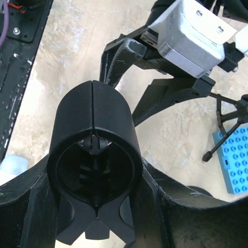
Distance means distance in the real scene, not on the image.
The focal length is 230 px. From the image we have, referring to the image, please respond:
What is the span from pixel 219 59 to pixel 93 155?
11.1 centimetres

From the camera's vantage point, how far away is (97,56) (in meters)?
0.47

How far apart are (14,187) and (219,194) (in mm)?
478

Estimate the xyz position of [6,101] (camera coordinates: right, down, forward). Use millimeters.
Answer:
(-226, -45, 410)

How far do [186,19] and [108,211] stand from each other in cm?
13.2

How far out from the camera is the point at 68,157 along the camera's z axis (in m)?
0.11

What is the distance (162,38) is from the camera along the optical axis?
6.92 inches

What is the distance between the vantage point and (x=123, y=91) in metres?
0.47

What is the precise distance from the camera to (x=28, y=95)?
424 millimetres

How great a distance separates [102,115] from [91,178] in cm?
3.8

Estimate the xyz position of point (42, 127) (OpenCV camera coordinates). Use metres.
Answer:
(-0.159, 0.007, 0.420)

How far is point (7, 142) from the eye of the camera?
0.40 metres

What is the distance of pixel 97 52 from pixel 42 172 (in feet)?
1.37

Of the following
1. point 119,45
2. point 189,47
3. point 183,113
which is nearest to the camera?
point 189,47

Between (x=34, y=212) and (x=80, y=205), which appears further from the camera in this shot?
(x=80, y=205)

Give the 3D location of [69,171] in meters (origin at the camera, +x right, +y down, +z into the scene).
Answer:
(-0.027, 0.024, 0.109)

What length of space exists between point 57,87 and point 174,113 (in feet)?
0.81

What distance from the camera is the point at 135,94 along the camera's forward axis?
0.48 metres

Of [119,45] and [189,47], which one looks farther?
[119,45]

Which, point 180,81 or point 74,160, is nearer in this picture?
point 74,160

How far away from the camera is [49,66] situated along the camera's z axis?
0.45m

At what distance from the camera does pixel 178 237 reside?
6.2 centimetres

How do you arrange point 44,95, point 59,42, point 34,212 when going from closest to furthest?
point 34,212 → point 44,95 → point 59,42
